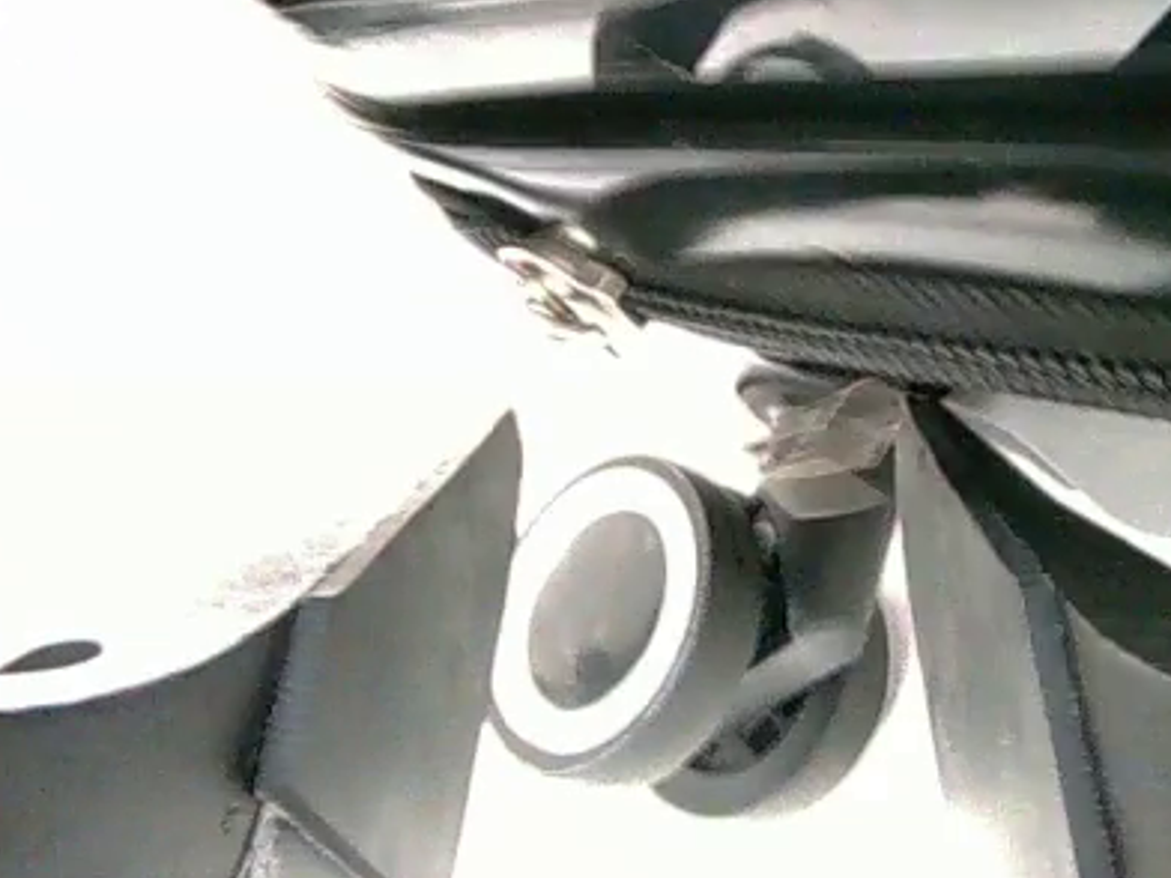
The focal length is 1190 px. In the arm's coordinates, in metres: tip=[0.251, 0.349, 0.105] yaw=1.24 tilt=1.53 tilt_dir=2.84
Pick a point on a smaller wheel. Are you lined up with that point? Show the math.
Smaller wheel: at (775, 766)
Going straight down, the gripper lands at: (972, 633)
Error right in the picture ≈ -0.035 m
Error up in the picture ≈ -0.019 m
Picture right, in the arm's axes = (cos(yaw), sin(yaw)) = (cos(1.24), sin(1.24)) = (0.325, 0.946)
Picture up, in the arm's axes = (-sin(yaw), cos(yaw)) = (-0.946, 0.325)
Move = error right · picture right + error up · picture up = -0.035 · (0.325, 0.946) + (-0.019) · (-0.946, 0.325) = (0.007, -0.039) m
Goal = tip + move = (0.251, 0.349) + (0.007, -0.039) = (0.258, 0.310) m
Distance to move = √(0.007² + (-0.039)²) = 0.040 m
Lined up (within 0.02 m)? 0.040 ≥ 0.02, so no
